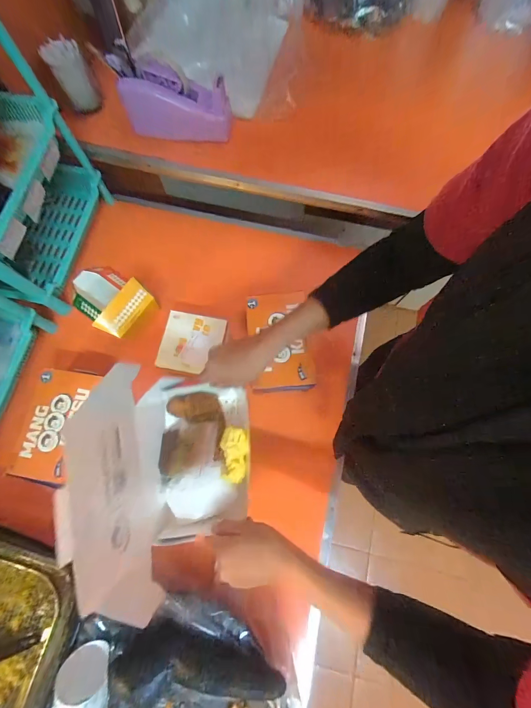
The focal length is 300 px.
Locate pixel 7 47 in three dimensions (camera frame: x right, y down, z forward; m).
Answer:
(-0.354, -0.420, 0.405)

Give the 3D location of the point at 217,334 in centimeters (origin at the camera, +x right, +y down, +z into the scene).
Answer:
(-8.7, -3.5, 53.9)

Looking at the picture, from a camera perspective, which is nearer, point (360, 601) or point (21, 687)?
point (360, 601)

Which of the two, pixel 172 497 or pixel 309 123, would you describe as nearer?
pixel 172 497

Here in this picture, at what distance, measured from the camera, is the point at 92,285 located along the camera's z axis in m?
0.604

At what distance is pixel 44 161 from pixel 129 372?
426 mm

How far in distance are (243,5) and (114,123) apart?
0.355 meters

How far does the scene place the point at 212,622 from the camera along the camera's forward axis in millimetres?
403

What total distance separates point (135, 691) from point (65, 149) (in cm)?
88.5

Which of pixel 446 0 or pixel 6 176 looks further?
pixel 446 0

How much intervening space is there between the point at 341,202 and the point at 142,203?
1.437ft

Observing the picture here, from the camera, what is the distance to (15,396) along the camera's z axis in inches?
21.38

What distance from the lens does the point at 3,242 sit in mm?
451

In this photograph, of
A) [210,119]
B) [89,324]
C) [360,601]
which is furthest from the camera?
[89,324]

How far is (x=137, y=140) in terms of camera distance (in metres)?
0.666

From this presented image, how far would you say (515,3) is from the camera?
646mm

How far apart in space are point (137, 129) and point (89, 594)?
749 mm

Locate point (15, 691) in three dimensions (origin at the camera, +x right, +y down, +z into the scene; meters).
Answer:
(-0.356, 0.481, 0.421)

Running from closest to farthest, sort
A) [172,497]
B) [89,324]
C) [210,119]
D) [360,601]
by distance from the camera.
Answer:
[360,601], [172,497], [210,119], [89,324]

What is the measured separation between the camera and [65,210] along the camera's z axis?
25.14 inches

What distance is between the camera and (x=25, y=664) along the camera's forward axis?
1.411 feet

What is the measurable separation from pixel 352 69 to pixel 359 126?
0.898 feet

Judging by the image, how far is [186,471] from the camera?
0.399m
